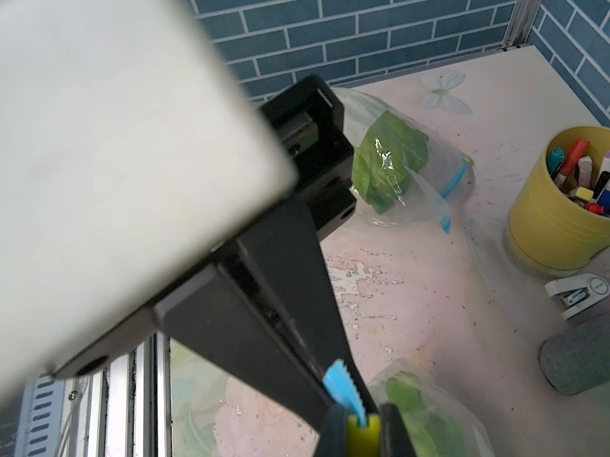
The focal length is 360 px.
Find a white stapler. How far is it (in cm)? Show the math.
Position in the image: (581, 290)
Edge pixels: (559, 300), (600, 277)
Size in the image = sqrt((600 - 559)^2 + (300 - 277)^2) = 47 px
Actual size ≈ 5.6 cm
Distance = focal length * actual size / size in the image = 360 * 5.6 / 47 = 42.9 cm
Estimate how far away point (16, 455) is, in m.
0.39
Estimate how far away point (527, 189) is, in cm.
40.3
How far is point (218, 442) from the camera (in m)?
0.39
